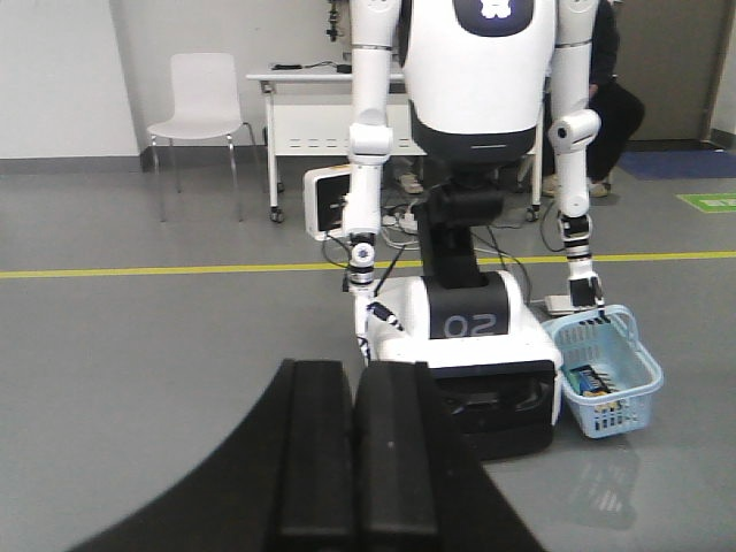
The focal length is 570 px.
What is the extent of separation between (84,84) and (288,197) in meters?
1.471

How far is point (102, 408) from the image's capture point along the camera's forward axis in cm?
165.3

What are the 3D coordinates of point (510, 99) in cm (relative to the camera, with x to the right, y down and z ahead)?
(31.1, -30.2, 113.6)

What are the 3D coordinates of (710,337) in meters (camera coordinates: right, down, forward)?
(1.229, 0.301, 1.970)

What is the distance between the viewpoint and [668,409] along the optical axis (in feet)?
5.407

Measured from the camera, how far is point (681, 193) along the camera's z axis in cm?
334.9

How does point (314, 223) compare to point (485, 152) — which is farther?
point (314, 223)

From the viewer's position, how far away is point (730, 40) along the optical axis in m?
4.108

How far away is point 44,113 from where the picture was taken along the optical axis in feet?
11.708

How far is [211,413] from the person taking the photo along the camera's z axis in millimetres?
1633

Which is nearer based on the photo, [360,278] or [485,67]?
[485,67]

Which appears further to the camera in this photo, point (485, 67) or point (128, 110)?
point (128, 110)

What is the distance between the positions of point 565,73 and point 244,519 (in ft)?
4.467

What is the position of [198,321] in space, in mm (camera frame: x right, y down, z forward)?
(-574, 261, 2083)

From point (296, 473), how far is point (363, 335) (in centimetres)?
131.7

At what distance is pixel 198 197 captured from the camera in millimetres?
3320

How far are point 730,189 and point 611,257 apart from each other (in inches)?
56.16

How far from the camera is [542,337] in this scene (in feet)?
4.653

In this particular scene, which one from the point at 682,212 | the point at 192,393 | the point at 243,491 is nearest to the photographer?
the point at 243,491

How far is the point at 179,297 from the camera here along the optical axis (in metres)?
2.248

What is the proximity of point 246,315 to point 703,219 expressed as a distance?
2.428 metres

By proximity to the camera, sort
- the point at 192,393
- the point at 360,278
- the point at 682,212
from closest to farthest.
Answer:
the point at 360,278 → the point at 192,393 → the point at 682,212

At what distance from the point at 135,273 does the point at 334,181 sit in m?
0.980
